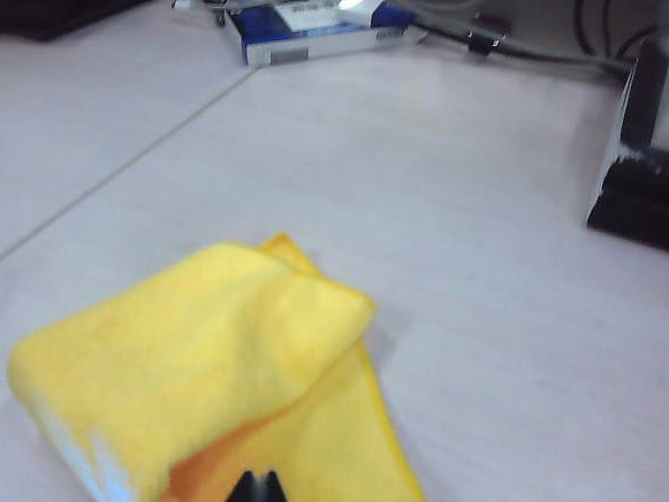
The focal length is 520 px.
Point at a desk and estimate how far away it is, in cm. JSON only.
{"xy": [484, 229], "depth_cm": 35.3}
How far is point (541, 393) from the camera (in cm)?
26.4
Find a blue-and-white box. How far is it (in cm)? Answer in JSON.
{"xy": [317, 31], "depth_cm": 53.2}
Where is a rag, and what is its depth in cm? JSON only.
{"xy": [219, 380], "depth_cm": 21.0}
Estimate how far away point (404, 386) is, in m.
0.267
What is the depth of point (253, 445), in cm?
22.4
